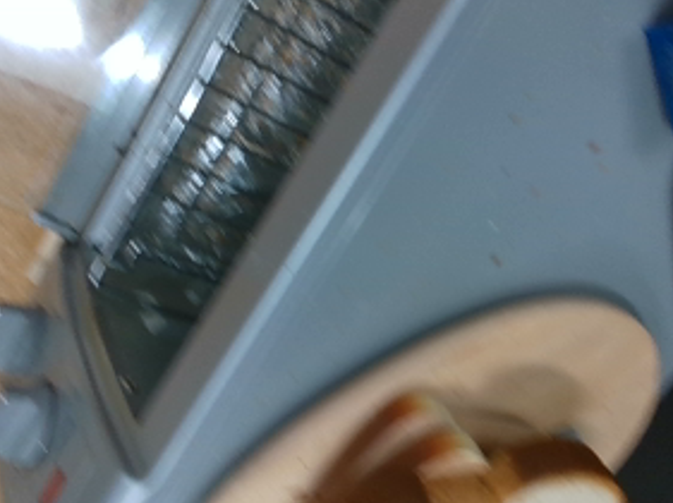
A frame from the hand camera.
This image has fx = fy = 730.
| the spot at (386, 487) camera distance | 0.225 m |
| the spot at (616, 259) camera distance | 0.268 m |
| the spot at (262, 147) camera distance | 0.399 m |
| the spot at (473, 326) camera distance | 0.246 m |
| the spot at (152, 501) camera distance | 0.257 m |
